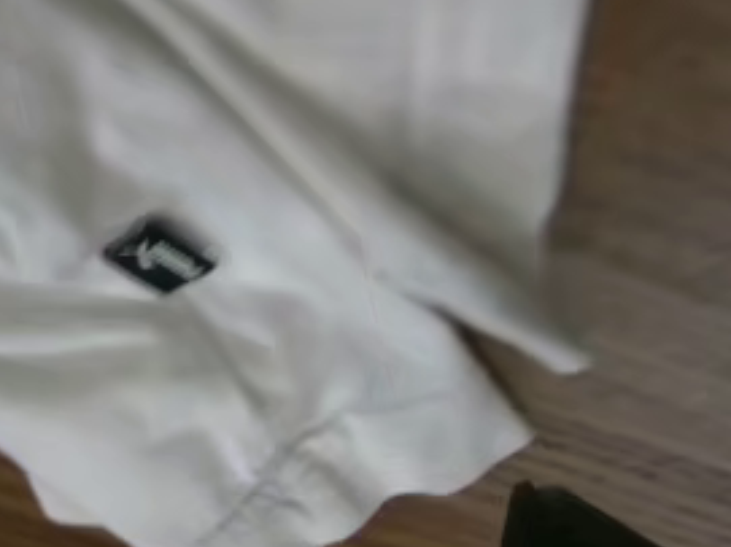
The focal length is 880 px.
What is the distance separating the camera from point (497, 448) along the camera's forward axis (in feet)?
0.590

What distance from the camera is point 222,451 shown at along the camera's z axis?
0.182 meters

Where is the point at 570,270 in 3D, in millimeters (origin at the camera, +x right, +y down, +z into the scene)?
(35, -1, 164)

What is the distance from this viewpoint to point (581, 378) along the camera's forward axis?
0.178 m

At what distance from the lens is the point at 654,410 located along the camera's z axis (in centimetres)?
18.2

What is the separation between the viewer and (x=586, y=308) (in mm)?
169

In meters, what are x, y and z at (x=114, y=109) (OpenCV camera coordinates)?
(-0.043, -0.028, 0.144)

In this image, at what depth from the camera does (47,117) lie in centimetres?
14.4

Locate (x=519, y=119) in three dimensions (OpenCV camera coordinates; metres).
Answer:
(0.024, -0.025, 0.147)

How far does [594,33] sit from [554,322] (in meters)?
0.055

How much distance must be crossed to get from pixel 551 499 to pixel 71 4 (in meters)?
0.101

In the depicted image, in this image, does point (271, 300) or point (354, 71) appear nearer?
point (354, 71)

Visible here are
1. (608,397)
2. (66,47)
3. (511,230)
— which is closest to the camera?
(66,47)

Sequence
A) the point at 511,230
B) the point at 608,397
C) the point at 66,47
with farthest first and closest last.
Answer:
the point at 608,397, the point at 511,230, the point at 66,47

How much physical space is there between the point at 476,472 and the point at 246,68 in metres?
0.092

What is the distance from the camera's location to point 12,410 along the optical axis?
0.591 feet

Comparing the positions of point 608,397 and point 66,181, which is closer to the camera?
point 66,181

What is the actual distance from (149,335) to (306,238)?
40 millimetres

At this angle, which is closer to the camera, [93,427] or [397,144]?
[397,144]

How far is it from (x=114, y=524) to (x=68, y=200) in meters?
0.080

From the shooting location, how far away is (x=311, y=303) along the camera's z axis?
0.166 m

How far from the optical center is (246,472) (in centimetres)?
18.5

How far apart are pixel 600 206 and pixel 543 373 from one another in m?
0.037
